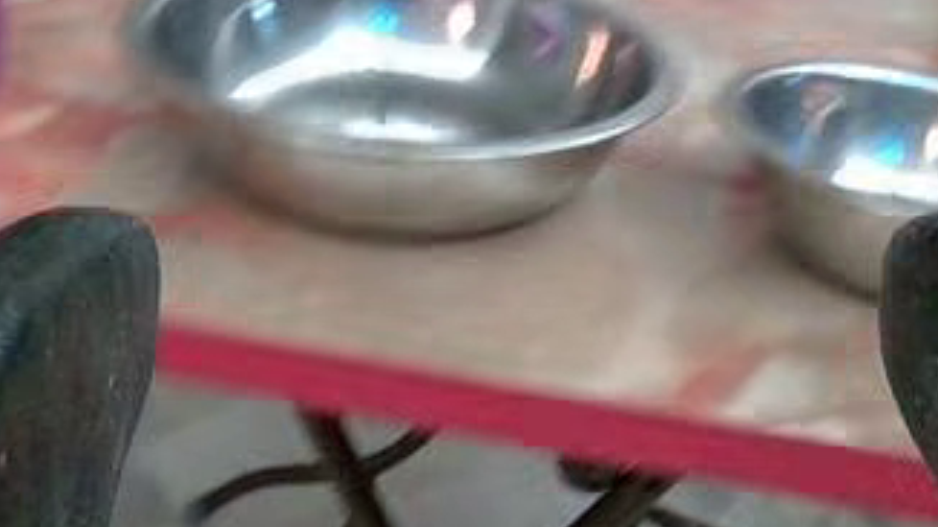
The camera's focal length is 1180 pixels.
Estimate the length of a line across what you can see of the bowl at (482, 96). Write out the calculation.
Actual size ≈ 15.0 cm
Endpoints: (171, 96), (674, 96)
Size in pixels = 674 − 171 = 503 px
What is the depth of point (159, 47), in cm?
37.6
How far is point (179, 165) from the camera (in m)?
0.373
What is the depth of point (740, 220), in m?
0.371
